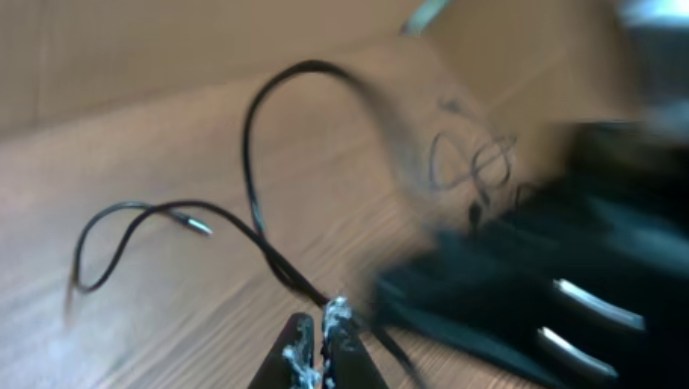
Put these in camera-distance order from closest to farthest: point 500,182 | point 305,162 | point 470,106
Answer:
point 305,162 < point 500,182 < point 470,106

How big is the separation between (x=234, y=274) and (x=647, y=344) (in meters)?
0.47

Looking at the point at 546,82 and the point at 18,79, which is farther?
the point at 546,82

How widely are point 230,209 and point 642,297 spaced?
50.6cm

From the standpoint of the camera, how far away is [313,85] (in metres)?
0.76

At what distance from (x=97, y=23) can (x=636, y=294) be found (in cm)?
46.6

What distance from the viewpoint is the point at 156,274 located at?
50.8 centimetres

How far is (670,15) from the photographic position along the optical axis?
11.0 cm

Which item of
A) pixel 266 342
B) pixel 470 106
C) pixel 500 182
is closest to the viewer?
pixel 266 342

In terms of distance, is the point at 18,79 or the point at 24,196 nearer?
the point at 18,79

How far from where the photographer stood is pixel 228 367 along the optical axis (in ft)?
1.67

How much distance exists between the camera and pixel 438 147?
0.85 meters

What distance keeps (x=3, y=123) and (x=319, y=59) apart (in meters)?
0.47

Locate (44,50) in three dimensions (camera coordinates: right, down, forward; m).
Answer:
(-0.270, -0.129, 0.422)

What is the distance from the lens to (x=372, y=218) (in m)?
0.70

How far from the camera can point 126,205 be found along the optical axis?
52.3 cm

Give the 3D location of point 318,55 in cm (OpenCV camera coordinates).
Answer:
(-4.4, -22.9, 79.5)

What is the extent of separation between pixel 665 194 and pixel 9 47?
469 mm

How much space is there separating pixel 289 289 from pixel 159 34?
1.047ft

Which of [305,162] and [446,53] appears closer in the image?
[305,162]

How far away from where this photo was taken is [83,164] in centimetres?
51.7

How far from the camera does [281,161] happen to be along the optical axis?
65.9 centimetres

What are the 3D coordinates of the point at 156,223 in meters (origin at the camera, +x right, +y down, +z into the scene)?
(-0.206, 0.031, 0.532)
